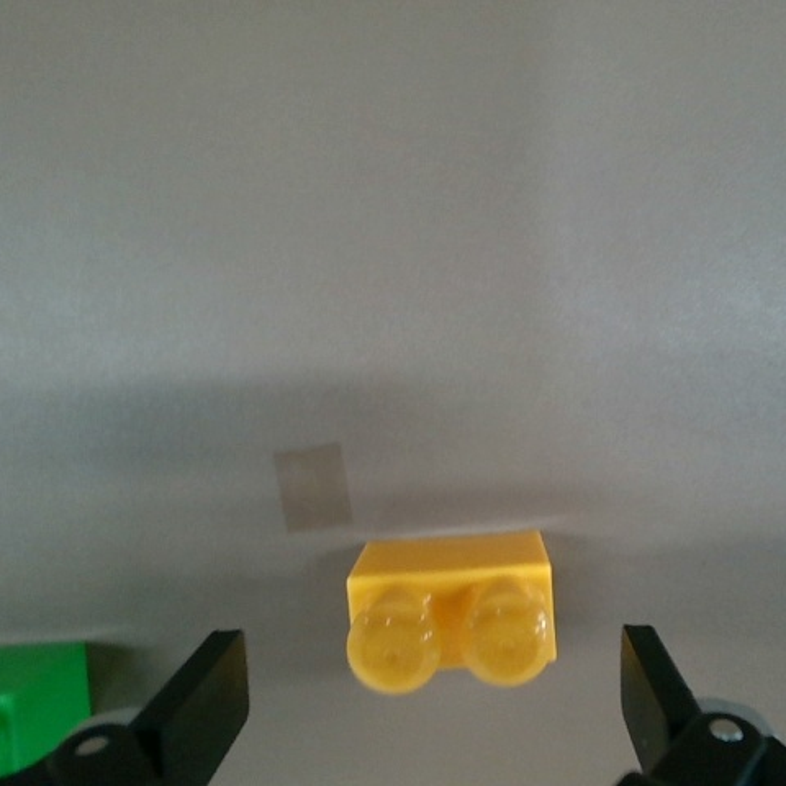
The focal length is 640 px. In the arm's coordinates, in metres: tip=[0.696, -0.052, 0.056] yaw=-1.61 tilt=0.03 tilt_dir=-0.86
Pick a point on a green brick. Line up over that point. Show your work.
Green brick: pixel (13, 696)
Where the gripper would land: (441, 590)
Error right in the picture ≈ -0.135 m
Error up in the picture ≈ -0.030 m
Picture right, in the arm's axes = (cos(yaw), sin(yaw)) = (cos(-1.61), sin(-1.61)) = (-0.039, -0.999)
Picture up, in the arm's axes = (-sin(yaw), cos(yaw)) = (0.999, -0.039)
Move = error right · picture right + error up · picture up = -0.135 · (-0.039, -0.999) + (-0.030) · (0.999, -0.039) = (-0.025, 0.136) m
Goal = tip + move = (0.696, -0.052) + (-0.025, 0.136) = (0.671, 0.084) m
Distance to move = √((-0.025)² + 0.136²) = 0.138 m
Lined up before the move (within 0.02 m)? 0.138 ≥ 0.02, so no
